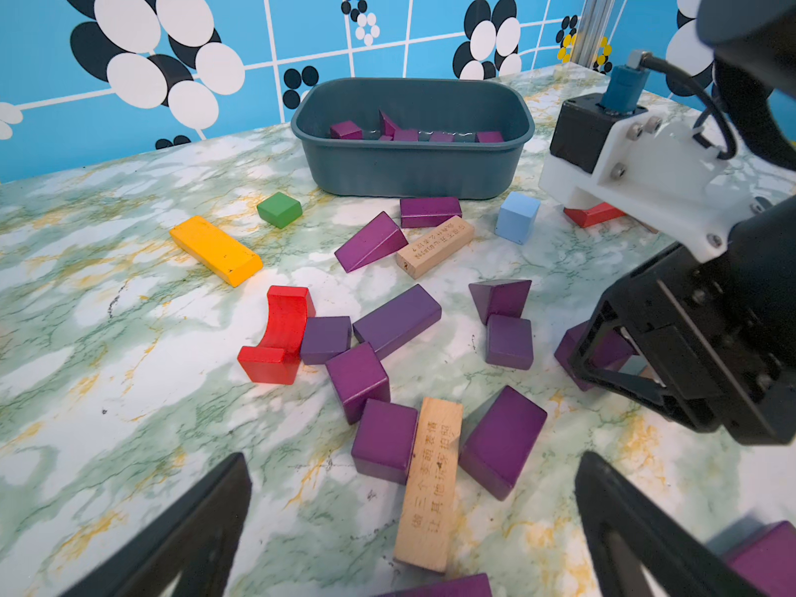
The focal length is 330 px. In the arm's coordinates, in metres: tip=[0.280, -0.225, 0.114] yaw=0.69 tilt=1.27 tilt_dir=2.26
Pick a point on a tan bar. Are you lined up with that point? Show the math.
Tan bar: at (430, 481)
Spot straight below the gripper: (403, 539)
Offset right in the image ≈ 0.013 m
Offset up in the image ≈ 0.024 m
Image right, in the arm's axes = (cos(yaw), sin(yaw)) = (cos(0.69), sin(0.69)) = (0.771, 0.637)
Image up, in the arm's axes = (-sin(yaw), cos(yaw)) = (-0.637, 0.771)
Move = offset right * image right + offset up * image up = 0.013 * (0.771, 0.637) + 0.024 * (-0.637, 0.771) = (-0.005, 0.027) m
Target = tip + move = (0.280, -0.225) + (-0.005, 0.027) = (0.275, -0.198) m
Distance to move = sqrt((-0.005)^2 + 0.027^2) = 0.027 m
Lined up (within 0.02 m)? 0.027 >= 0.02, so no
